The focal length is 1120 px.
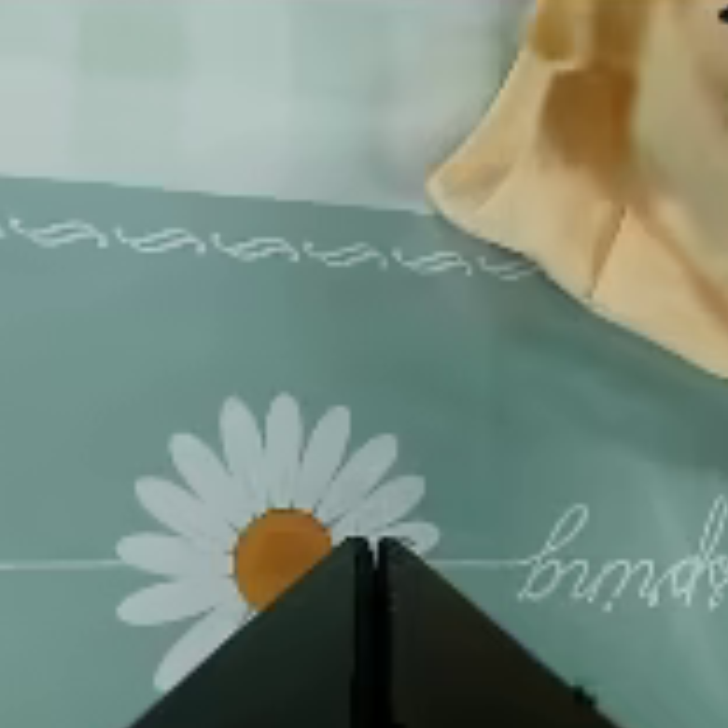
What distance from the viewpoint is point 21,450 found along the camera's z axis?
1.249ft

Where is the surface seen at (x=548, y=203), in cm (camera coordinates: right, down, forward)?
(7.2, -6.3, 44.1)

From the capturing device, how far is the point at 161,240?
40.3 cm

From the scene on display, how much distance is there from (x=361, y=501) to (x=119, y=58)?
182mm

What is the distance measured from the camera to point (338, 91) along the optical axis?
16.92 inches

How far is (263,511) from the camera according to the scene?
40.2cm

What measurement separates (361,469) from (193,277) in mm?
93

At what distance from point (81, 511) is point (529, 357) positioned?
0.179m

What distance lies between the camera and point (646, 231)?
0.443 m

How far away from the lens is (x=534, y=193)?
1.447 ft

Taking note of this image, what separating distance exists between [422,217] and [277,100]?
7.0cm

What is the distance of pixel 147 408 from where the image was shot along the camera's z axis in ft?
1.294

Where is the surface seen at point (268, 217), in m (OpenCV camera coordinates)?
(-0.035, -0.054, 0.416)

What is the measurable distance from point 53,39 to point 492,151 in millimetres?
168

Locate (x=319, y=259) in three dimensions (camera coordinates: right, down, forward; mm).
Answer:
(-16, -39, 420)

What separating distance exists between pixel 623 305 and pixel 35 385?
22.3 centimetres

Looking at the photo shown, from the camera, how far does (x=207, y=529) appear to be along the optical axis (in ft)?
1.296

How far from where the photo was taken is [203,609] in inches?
15.41
